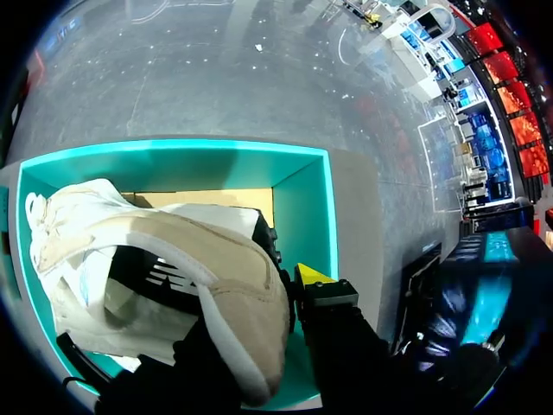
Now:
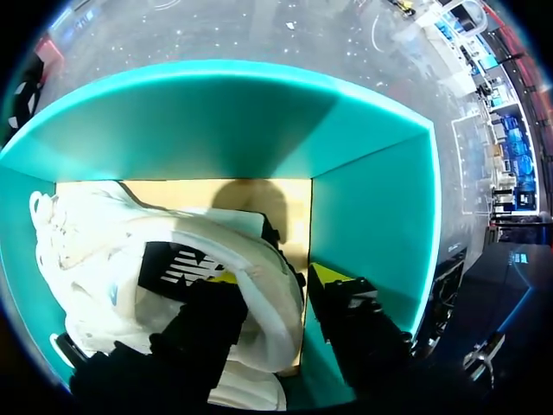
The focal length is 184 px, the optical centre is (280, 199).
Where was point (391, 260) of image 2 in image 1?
[313, 223]
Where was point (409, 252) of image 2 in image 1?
[319, 216]
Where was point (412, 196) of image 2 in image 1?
[317, 188]
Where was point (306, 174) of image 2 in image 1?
[266, 184]
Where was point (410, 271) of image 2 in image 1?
[321, 225]
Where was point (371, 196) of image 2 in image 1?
[301, 192]
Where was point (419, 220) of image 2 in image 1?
[321, 199]
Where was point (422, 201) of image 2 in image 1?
[321, 190]
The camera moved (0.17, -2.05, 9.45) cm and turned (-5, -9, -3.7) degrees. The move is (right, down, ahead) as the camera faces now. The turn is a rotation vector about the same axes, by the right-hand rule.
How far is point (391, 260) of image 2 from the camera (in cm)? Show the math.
In image 1: (313, 223)
Lens distortion: too large to triangulate
Depth by eye ≈ 7.8 cm
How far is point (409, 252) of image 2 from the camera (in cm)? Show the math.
In image 1: (319, 216)
Lens distortion: too large to triangulate
Depth by eye ≈ 6.8 cm
